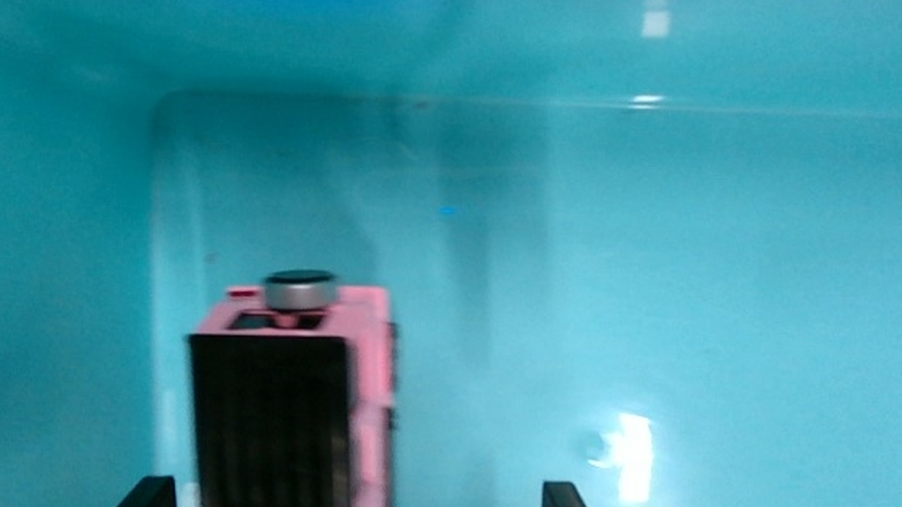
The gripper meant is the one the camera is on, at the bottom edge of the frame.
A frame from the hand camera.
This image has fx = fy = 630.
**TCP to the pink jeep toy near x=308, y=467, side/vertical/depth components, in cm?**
1.1 centimetres to the left, 1.7 centimetres up, 2.2 centimetres back

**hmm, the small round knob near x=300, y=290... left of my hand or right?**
left

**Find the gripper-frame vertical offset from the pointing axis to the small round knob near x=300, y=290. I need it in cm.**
5.5 centimetres up

